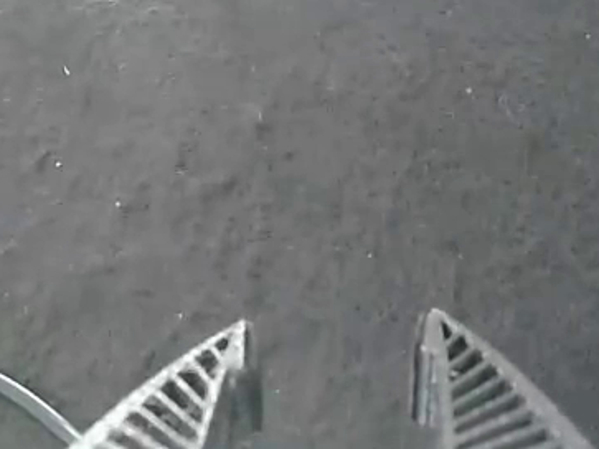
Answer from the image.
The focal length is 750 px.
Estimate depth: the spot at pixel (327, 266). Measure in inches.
8.8 inches
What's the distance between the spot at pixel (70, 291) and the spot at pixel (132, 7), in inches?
4.5 inches
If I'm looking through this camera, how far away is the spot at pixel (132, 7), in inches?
11.2 inches
